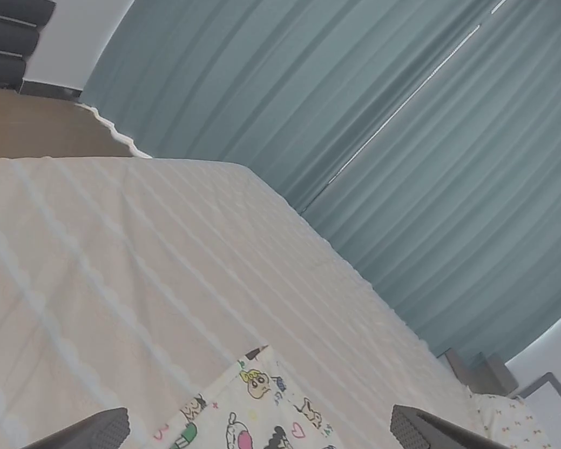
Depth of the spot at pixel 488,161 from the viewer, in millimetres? 1282
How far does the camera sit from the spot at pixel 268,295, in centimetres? 51.0
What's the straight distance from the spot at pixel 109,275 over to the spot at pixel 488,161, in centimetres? 166.9
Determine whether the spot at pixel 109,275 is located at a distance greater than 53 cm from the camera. no
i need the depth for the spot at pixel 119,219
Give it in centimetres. 37.4
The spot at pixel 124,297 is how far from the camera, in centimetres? 27.4
